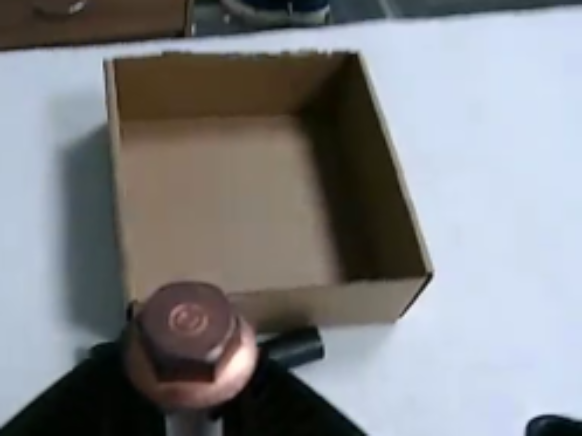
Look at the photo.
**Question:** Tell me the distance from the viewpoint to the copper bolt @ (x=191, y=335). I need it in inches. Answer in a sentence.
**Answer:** The distance from the camera to the copper bolt @ (x=191, y=335) is 4.4 inches.

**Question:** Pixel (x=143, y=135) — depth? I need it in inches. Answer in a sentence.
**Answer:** The distance from the camera to pixel (x=143, y=135) is 16.7 inches.

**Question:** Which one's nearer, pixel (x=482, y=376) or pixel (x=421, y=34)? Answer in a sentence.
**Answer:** When pixel (x=482, y=376) and pixel (x=421, y=34) are compared by distance to the camera, the closer is pixel (x=482, y=376).

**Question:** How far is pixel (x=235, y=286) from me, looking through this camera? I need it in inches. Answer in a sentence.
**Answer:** The image puts pixel (x=235, y=286) at a depth of 14.9 inches.

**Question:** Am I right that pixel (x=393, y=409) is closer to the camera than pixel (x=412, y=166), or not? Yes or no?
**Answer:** Yes.

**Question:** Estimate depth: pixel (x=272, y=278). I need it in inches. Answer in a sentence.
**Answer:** The camera is separated from pixel (x=272, y=278) by 15.2 inches.

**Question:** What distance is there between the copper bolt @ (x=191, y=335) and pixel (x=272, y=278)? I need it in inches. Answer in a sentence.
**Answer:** In the real scene, the copper bolt @ (x=191, y=335) and pixel (x=272, y=278) are separated by 10.9 inches, point to point.

